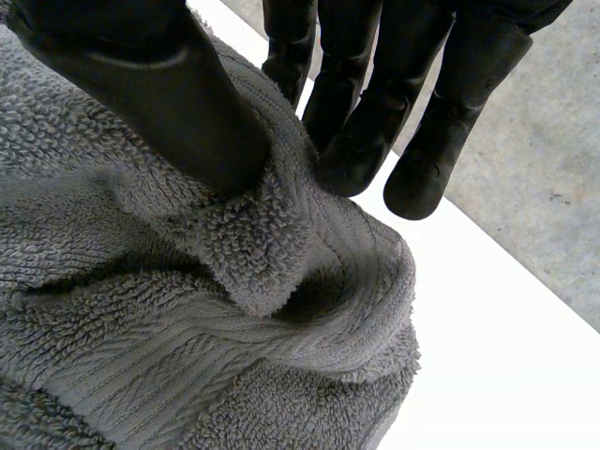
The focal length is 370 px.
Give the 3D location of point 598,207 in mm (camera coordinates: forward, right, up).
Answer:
(516, 426, 20)

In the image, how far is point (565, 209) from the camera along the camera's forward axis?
53.6cm

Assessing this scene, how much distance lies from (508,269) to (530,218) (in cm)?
9.0

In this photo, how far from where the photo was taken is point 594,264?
1.771 ft

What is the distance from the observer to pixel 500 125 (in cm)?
54.2

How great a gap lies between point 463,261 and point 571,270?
0.696ft

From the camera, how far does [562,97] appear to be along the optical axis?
1.634ft

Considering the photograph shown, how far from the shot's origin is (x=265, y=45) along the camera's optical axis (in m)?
0.65

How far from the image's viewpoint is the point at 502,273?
1.706 feet

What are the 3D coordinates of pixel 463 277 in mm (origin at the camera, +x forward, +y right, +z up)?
(454, 206, -69)

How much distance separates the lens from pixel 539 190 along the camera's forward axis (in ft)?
1.78

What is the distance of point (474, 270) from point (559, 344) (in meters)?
0.14

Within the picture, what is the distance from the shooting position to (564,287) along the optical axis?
0.57 meters

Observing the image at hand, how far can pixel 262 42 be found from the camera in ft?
2.13

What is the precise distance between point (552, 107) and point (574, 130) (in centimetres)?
4.3

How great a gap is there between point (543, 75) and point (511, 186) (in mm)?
158

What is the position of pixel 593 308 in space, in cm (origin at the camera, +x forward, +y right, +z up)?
(55.8, 45.3, -13.3)
